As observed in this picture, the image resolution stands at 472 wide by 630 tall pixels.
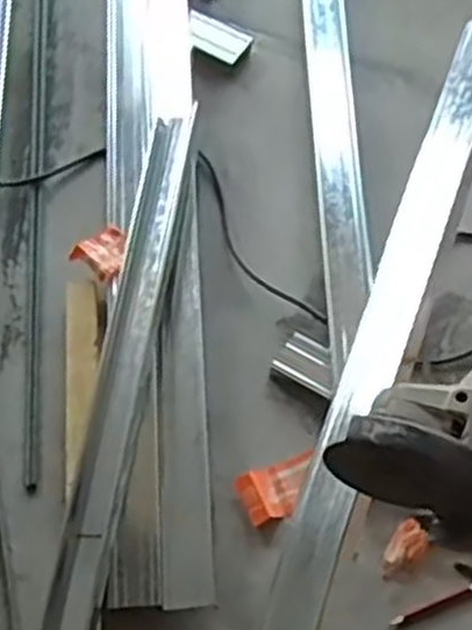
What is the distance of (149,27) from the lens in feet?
3.609

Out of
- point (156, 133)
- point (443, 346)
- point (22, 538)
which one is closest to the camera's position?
point (22, 538)

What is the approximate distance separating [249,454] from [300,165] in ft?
1.125

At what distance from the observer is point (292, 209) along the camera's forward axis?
3.205 ft

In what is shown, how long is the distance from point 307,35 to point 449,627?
69.3cm

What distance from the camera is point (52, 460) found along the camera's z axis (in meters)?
0.829

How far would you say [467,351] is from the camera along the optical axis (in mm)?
887

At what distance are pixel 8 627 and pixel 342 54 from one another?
2.440 feet

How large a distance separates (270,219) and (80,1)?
1.314ft

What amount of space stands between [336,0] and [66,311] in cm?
51.3

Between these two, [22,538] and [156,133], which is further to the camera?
[156,133]

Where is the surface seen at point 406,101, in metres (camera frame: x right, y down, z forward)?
(0.194, -0.239, 1.063)

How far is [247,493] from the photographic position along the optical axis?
2.638 feet

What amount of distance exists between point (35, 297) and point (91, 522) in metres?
0.268

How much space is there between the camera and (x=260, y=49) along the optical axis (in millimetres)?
1089

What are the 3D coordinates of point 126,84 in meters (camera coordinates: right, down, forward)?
(-0.131, -0.263, 1.053)

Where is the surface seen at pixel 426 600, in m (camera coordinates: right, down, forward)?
(0.170, 0.257, 0.763)

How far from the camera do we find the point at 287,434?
85.2cm

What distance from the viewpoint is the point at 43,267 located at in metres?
0.935

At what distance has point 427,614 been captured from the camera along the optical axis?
29.91 inches

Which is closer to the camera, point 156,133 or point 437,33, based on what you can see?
point 156,133

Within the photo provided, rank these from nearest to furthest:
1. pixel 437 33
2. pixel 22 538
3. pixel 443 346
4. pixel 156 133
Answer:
pixel 22 538
pixel 443 346
pixel 156 133
pixel 437 33

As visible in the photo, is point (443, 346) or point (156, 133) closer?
point (443, 346)
